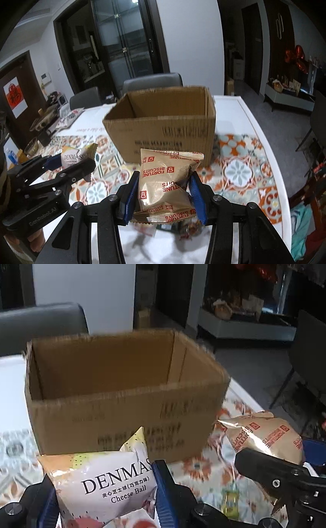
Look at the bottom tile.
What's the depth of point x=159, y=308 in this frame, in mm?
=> 3498 mm.
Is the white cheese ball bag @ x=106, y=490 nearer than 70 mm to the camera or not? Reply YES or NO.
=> NO.
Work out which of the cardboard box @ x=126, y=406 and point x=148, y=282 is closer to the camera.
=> The cardboard box @ x=126, y=406.
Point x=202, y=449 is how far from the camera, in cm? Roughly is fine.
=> 36 cm.
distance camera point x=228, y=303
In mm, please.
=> 2411 mm.
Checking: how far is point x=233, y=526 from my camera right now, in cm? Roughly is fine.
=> 8 cm.
